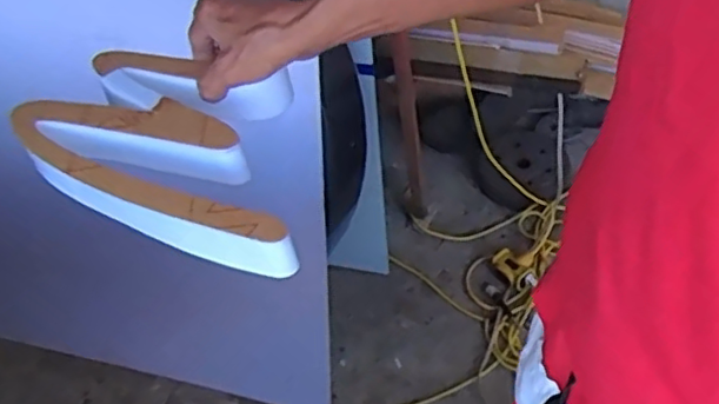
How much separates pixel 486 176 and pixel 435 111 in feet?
0.666

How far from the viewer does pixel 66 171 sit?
569 millimetres

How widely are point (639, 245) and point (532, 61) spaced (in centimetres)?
115.3

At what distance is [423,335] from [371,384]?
0.479ft

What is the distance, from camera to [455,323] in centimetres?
147.7

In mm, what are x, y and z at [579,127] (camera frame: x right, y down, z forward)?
(540, -182, 1739)

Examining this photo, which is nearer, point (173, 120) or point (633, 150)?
point (633, 150)

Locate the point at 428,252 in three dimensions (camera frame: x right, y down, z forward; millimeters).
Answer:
(155, 112, 1601)

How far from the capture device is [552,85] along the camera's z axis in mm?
1379

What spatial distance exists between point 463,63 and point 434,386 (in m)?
0.615

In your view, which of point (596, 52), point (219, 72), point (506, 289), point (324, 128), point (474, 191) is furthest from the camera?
point (474, 191)

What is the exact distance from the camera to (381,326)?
4.873 ft

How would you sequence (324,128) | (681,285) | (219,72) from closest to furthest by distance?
(681,285)
(219,72)
(324,128)

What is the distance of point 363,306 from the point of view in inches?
59.13

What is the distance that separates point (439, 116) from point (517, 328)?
0.589 m

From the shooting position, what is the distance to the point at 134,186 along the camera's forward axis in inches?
21.45

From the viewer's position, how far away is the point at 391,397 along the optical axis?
139.1 cm

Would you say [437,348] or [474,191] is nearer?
[437,348]

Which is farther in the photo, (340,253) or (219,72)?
(340,253)

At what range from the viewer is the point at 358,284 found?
4.886 ft

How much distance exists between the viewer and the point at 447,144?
1806 mm

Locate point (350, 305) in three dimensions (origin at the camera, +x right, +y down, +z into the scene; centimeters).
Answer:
(-1.7, 20.9, 148.2)

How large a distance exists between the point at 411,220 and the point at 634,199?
1400mm
